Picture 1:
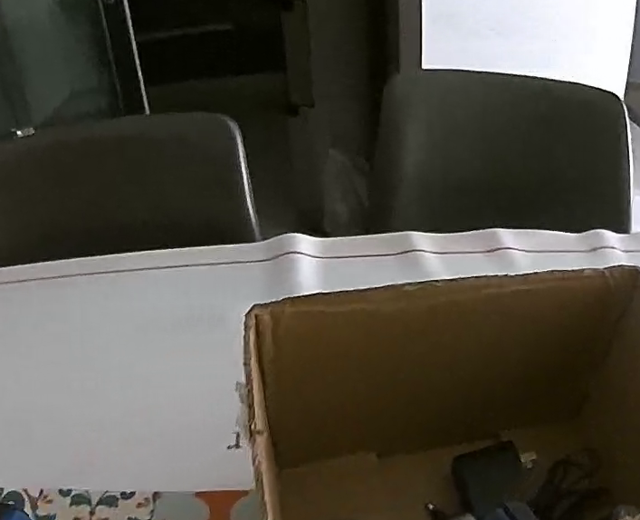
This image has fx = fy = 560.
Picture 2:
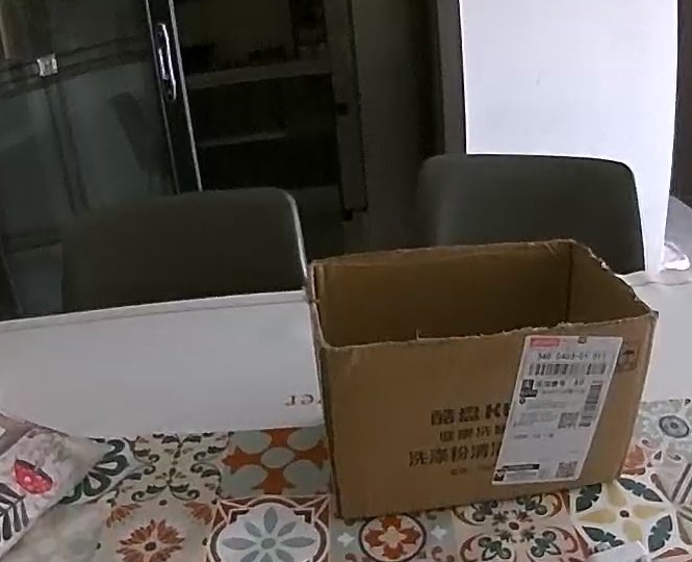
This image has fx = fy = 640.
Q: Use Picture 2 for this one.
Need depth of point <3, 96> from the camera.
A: Approx. 63.2in.
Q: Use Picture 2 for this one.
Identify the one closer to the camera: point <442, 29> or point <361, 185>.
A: Point <442, 29>.
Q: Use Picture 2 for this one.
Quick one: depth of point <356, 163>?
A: Approx. 73.5in.
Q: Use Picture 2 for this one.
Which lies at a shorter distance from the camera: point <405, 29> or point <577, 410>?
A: Point <577, 410>.
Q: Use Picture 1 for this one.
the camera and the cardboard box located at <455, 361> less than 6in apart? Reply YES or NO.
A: NO.
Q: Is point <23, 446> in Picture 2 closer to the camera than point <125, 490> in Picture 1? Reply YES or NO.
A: NO.
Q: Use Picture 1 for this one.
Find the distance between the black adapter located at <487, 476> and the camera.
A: Approx. 12.6in.
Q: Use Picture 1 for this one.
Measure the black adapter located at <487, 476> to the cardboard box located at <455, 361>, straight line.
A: Approx. 3.2in.
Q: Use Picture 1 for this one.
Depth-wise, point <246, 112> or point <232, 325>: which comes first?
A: Point <232, 325>.
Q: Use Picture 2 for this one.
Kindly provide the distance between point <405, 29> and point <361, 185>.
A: Approx. 19.0in.
